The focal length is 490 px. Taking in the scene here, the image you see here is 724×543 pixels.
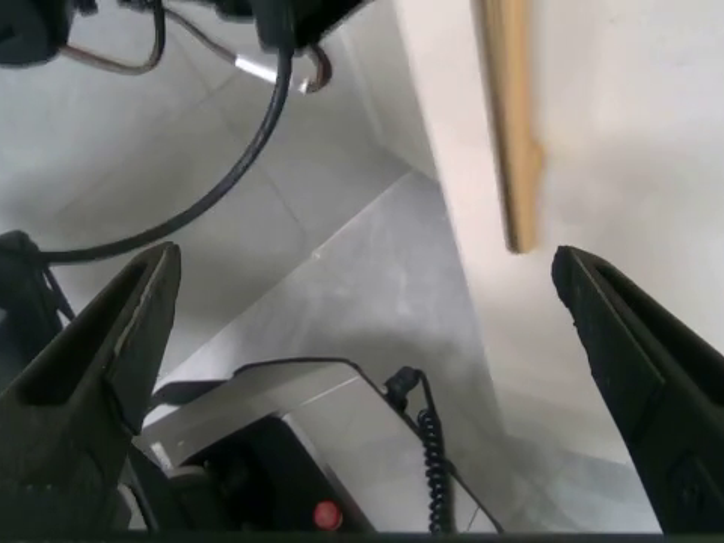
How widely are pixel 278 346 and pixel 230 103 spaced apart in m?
0.43

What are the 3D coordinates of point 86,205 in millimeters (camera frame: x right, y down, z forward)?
(-394, -94, 680)

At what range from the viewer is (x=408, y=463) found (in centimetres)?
66.9

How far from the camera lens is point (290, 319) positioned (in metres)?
0.91

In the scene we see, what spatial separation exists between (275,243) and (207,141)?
24.7 cm

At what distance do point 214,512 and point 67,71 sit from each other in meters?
0.54

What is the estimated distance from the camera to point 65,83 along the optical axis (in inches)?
22.28

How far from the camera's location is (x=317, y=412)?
730 mm

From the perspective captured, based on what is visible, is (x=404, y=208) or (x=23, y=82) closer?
(x=23, y=82)

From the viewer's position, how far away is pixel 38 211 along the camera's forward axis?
64.4cm

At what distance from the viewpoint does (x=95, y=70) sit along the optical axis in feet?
1.91

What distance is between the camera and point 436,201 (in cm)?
92.2

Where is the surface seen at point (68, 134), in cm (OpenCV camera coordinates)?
(-37.5, -17.5, 60.5)

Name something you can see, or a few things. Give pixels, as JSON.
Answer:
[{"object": "handle", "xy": [509, 122]}]

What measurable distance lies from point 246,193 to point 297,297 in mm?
226

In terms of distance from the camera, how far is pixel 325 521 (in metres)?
0.62

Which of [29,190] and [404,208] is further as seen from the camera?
[404,208]

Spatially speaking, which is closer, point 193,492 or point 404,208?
point 193,492
